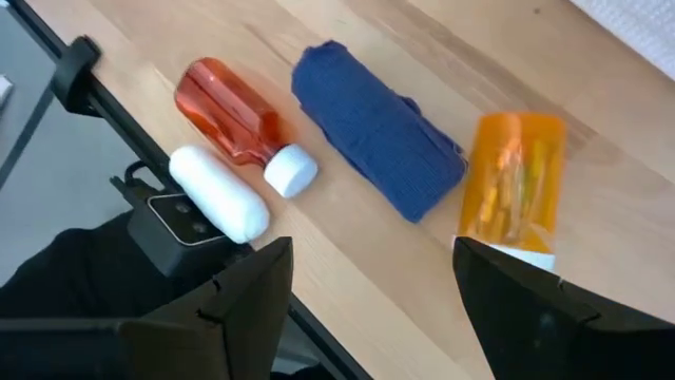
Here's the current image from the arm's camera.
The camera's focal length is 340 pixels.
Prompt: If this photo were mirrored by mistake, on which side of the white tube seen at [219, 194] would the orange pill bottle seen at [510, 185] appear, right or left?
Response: left

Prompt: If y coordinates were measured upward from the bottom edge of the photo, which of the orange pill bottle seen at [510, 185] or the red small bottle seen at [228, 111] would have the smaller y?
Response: the orange pill bottle

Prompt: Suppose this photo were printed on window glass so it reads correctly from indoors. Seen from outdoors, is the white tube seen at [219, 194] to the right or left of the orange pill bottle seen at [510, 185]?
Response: right

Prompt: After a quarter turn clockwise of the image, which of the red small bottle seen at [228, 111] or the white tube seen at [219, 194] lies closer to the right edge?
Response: the red small bottle

